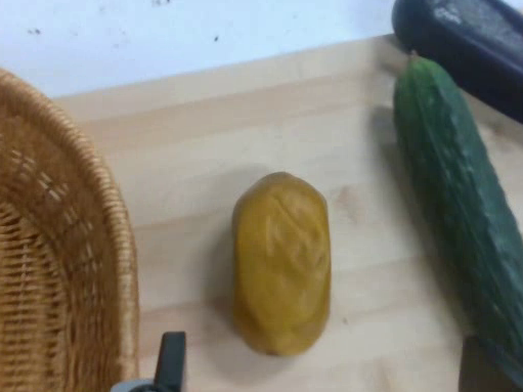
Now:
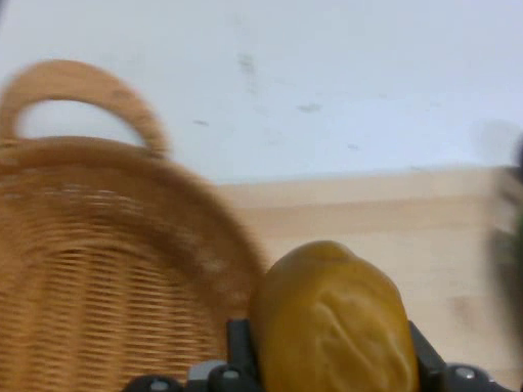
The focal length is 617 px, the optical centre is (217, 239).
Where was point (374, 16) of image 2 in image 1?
out of view
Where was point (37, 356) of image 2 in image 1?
out of view
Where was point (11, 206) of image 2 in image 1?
out of view
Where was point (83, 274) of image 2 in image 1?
out of view
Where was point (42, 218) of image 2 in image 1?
out of view
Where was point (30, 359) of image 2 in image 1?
out of view
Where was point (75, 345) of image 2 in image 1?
out of view
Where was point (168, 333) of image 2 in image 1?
[6, 281]
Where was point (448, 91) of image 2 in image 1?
out of view
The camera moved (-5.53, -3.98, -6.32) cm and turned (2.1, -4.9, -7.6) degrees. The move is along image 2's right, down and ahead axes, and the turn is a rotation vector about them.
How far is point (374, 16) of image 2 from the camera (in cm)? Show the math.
Same point in image 1: out of view, so can't triangulate
Depth by eye ~ 49.1 cm
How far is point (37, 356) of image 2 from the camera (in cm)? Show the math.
Same point in image 1: out of view, so can't triangulate
Depth by eye ~ 40.6 cm
